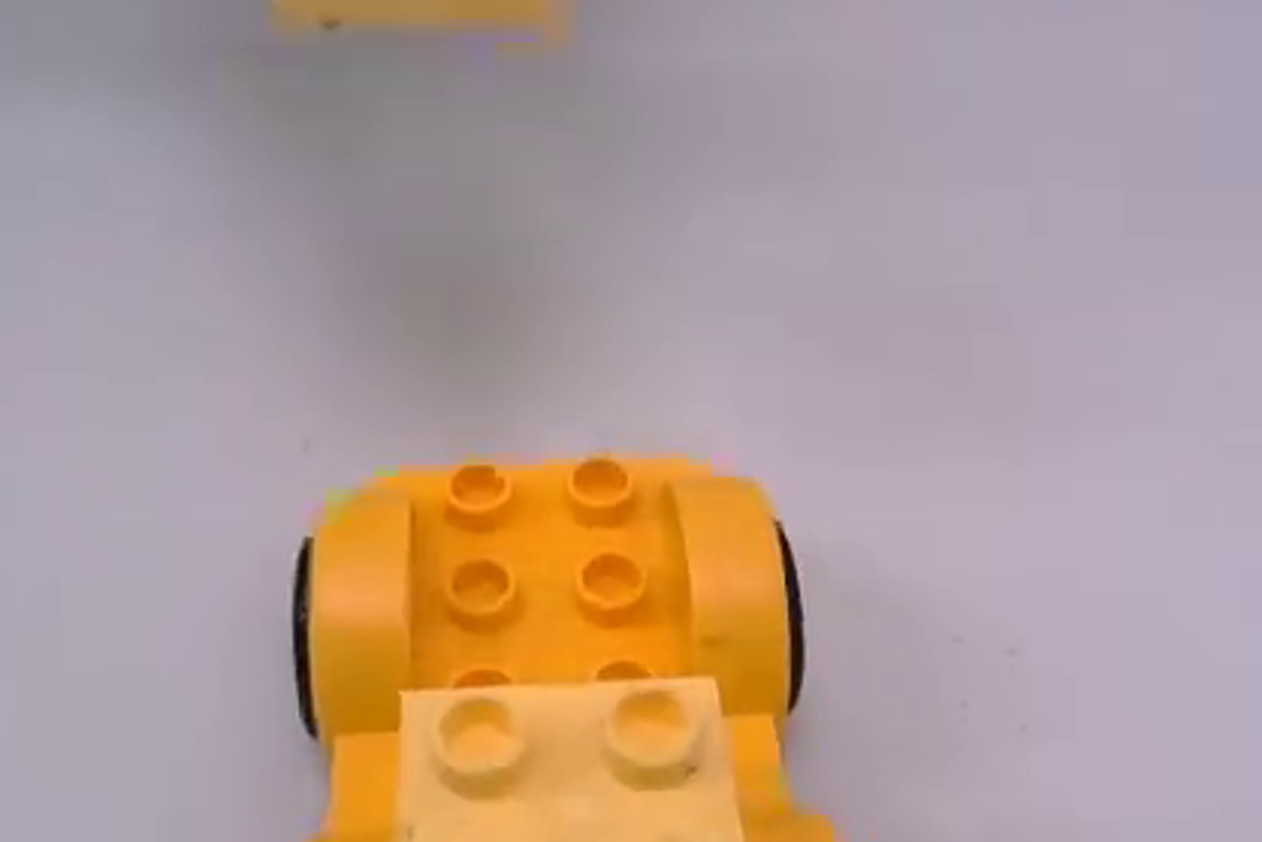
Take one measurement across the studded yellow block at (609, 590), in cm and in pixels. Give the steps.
Physical span: about 5.5 cm
Opposite edges: (310, 604), (786, 582)
Apparent span = sqrt((786 - 310)^2 + (604 - 582)^2) = 477 px
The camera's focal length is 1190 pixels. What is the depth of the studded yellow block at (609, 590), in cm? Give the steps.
Depth = focal length * physical span / apparent span = 1190 * 5.5 / 477 = 13.7 cm
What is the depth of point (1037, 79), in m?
0.26
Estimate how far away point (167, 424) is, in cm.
19.7
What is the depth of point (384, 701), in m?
0.14
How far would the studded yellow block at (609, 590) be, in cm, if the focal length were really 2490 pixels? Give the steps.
Depth = focal length * physical span / apparent span = 2490 * 5.5 / 477 = 28.7 cm
